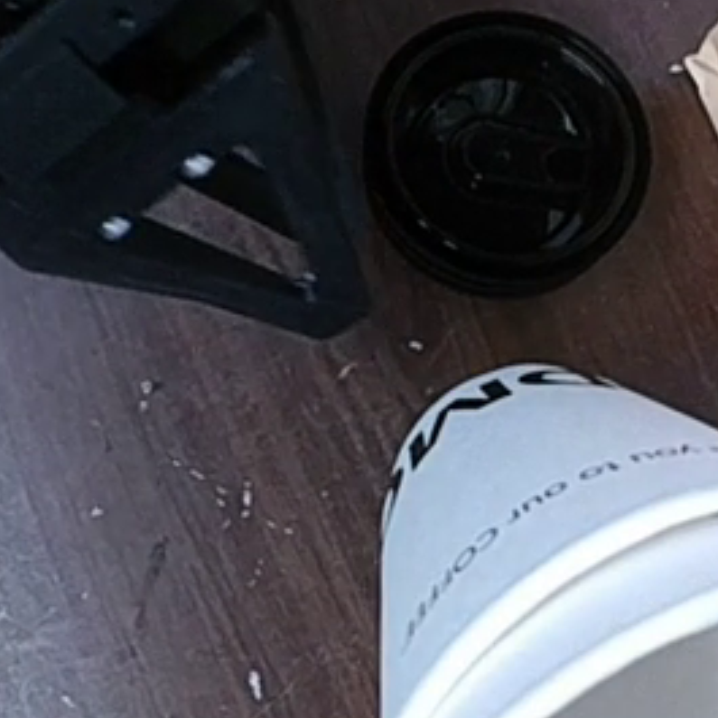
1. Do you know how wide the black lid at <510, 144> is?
Somewhere near 0.088 meters.
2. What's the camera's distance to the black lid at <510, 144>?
0.289 meters or so.
